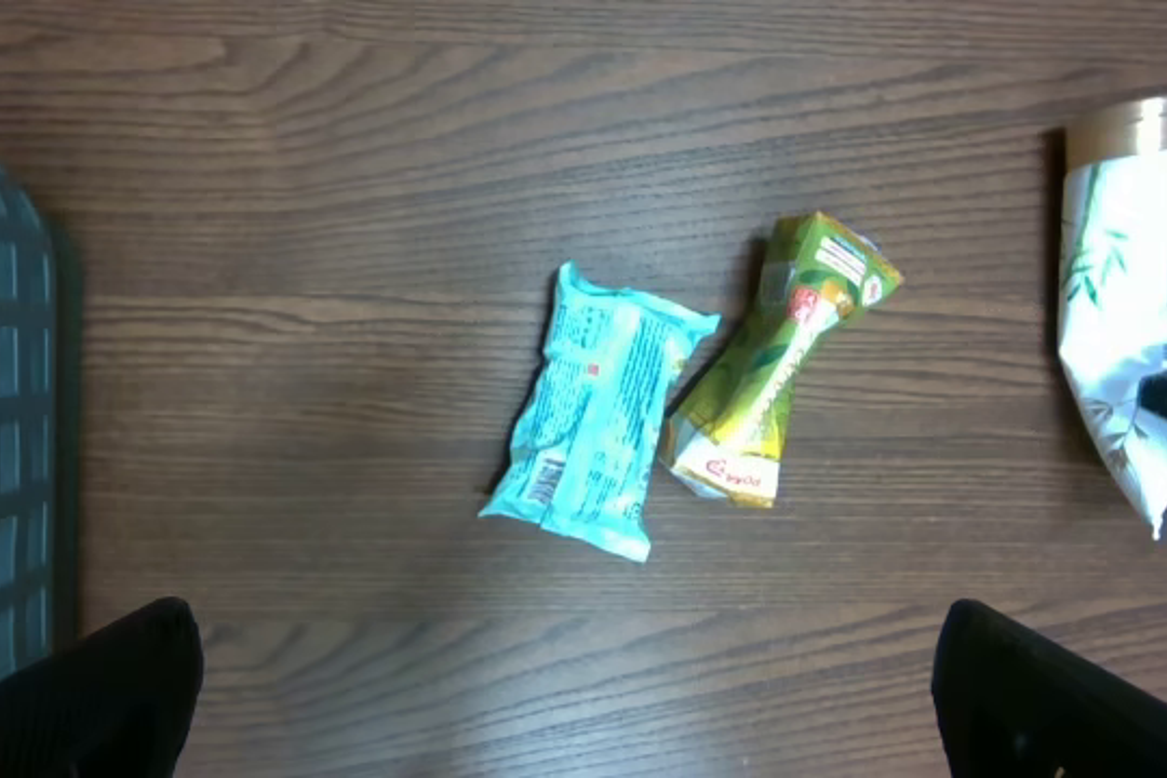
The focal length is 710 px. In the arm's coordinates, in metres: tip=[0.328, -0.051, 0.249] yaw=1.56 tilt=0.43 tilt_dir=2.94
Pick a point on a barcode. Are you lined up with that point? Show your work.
Barcode: pixel (550, 467)
Spot straight below the gripper: (508, 444)
Offset right in the picture: about 0.019 m
Offset up in the picture: about -0.010 m
Picture right, in the arm's axes = (cos(yaw), sin(yaw)) = (cos(1.56), sin(1.56)) = (0.011, 1.000)
Picture up, in the arm's axes = (-sin(yaw), cos(yaw)) = (-1.000, 0.011)
Move = offset right * picture right + offset up * picture up = 0.019 * (0.011, 1.000) + (-0.010) * (-1.000, 0.011) = (0.010, 0.019) m
Goal = tip + move = (0.328, -0.051) + (0.010, 0.019) = (0.338, -0.032) m
Distance to move = sqrt(0.010^2 + 0.019^2) = 0.021 m
Lined up (within 0.02 m)? 0.021 >= 0.02, so no
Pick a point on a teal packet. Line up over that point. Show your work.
Teal packet: pixel (623, 338)
Spot straight below the gripper: (508, 444)
Offset right in the picture: about 0.052 m
Offset up in the picture: about 0.051 m
Picture right, in the arm's axes = (cos(yaw), sin(yaw)) = (cos(1.56), sin(1.56)) = (0.011, 1.000)
Picture up, in the arm's axes = (-sin(yaw), cos(yaw)) = (-1.000, 0.011)
Move = offset right * picture right + offset up * picture up = 0.052 * (0.011, 1.000) + 0.051 * (-1.000, 0.011) = (-0.050, 0.053) m
Goal = tip + move = (0.328, -0.051) + (-0.050, 0.053) = (0.278, 0.002) m
Distance to move = sqrt((-0.050)^2 + 0.053^2) = 0.073 m
Lined up to begin with (within 0.02 m)? 0.073 >= 0.02, so no
